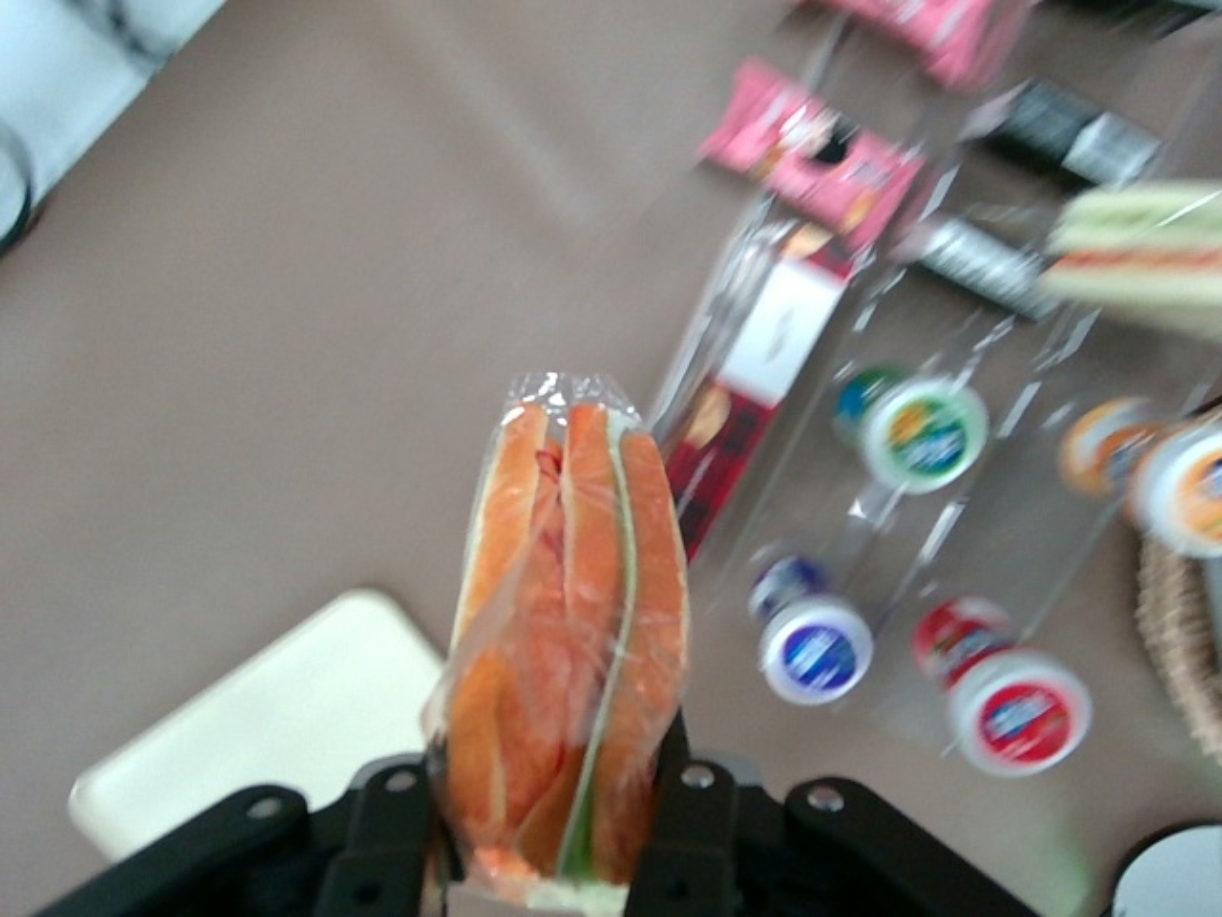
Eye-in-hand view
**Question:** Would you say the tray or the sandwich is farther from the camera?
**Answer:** The tray is more distant.

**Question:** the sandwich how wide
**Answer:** Around 5 cm, I'd say.

